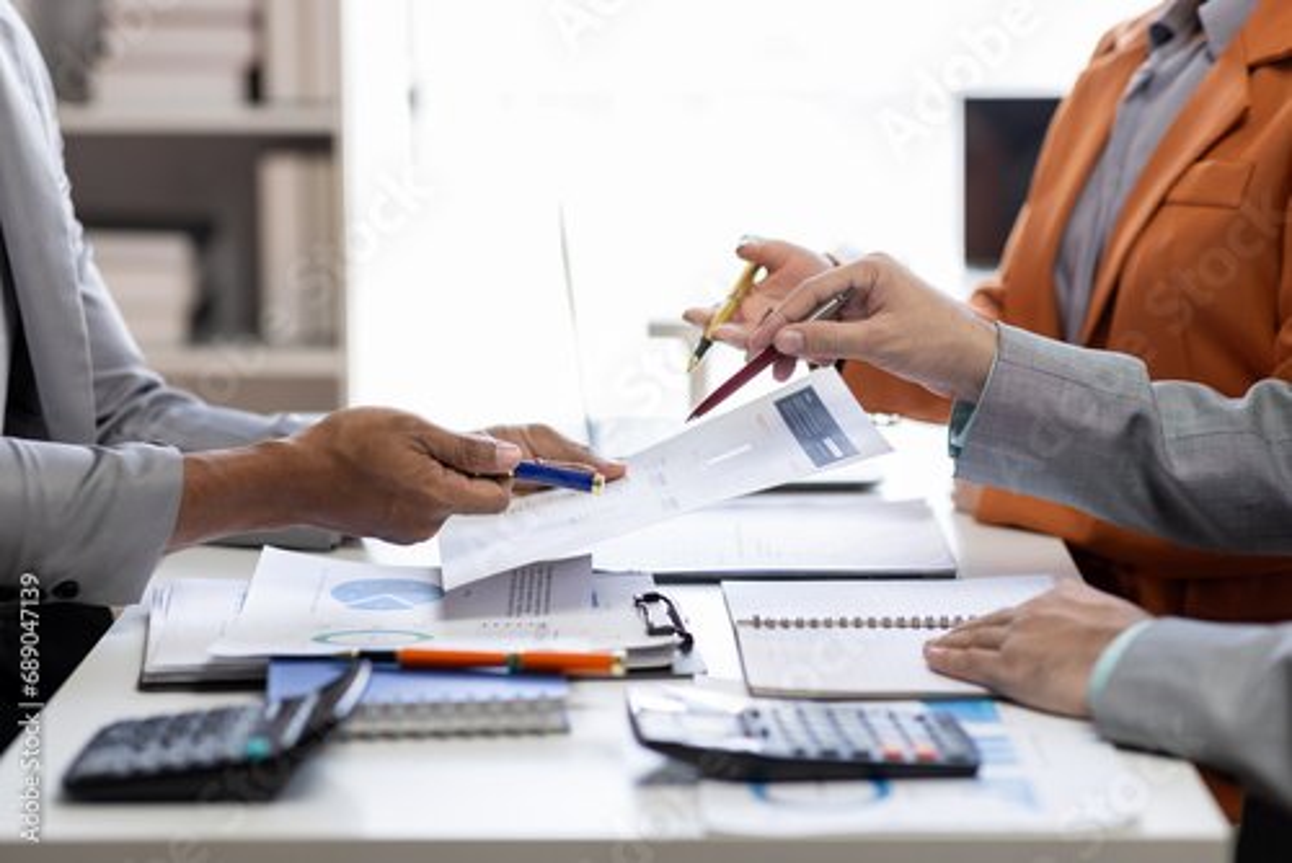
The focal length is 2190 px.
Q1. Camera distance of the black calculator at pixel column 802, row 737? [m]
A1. 1.106 m

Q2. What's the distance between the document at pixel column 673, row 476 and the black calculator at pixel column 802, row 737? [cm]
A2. 30.2 cm

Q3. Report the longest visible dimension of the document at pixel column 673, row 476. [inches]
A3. 10.8 in

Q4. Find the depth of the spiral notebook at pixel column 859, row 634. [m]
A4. 1.290 m

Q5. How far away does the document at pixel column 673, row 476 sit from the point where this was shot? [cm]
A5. 137.4 cm

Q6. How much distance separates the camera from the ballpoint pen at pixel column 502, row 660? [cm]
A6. 120.5 cm

